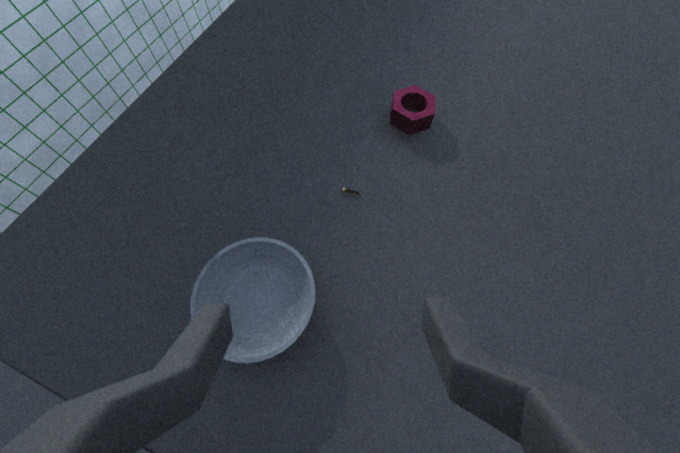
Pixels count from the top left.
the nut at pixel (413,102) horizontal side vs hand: right
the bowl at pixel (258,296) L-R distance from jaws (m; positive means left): +0.05
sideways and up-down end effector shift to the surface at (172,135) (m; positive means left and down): +0.15, -0.05
